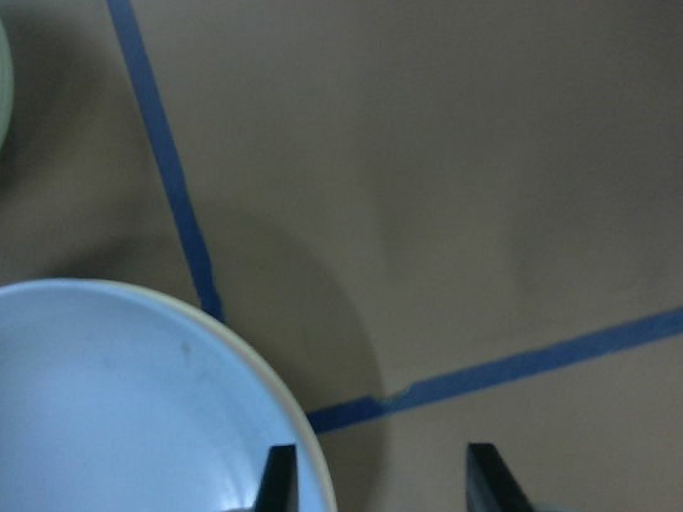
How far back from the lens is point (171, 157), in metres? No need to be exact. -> 0.26 metres
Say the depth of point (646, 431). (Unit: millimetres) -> 233 millimetres
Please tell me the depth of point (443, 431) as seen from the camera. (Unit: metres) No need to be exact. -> 0.24 metres
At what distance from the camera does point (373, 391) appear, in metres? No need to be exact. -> 0.25 metres
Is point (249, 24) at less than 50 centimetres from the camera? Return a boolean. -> true
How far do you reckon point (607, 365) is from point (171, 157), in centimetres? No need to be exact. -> 20 centimetres
